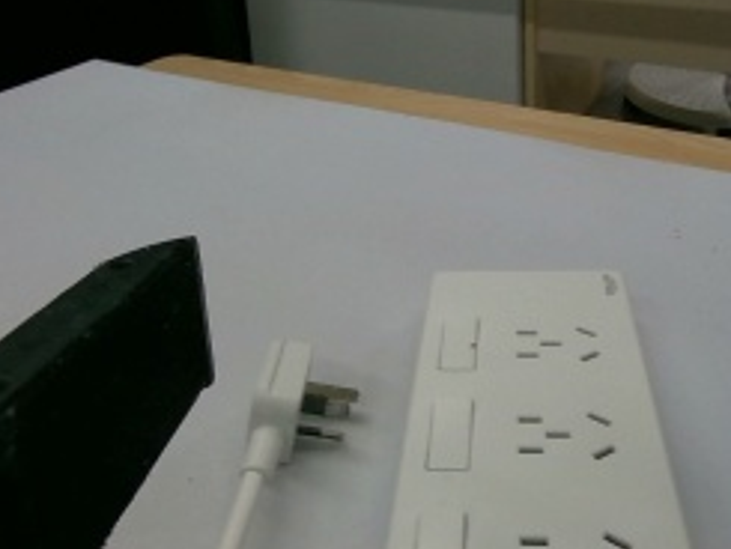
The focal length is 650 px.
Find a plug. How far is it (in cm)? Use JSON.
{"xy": [281, 401], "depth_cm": 22.1}
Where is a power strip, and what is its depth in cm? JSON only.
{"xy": [538, 440], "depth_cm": 21.2}
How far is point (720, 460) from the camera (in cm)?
23.0
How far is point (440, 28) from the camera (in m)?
1.663
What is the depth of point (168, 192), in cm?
42.6
